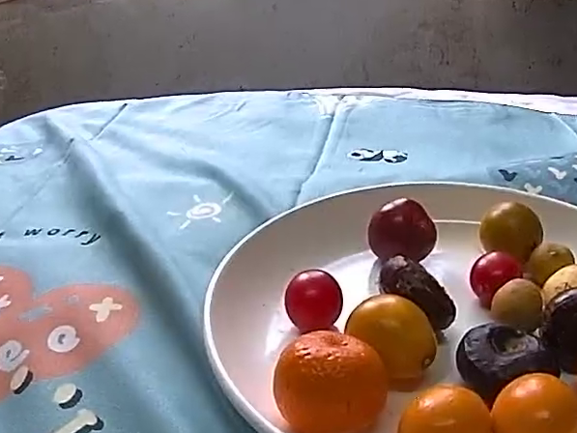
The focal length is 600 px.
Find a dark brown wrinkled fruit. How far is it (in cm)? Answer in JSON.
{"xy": [404, 278], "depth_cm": 28.2}
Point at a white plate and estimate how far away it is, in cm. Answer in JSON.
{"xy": [248, 327], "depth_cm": 29.1}
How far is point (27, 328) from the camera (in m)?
0.30
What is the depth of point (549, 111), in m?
0.58
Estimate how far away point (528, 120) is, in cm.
55.6
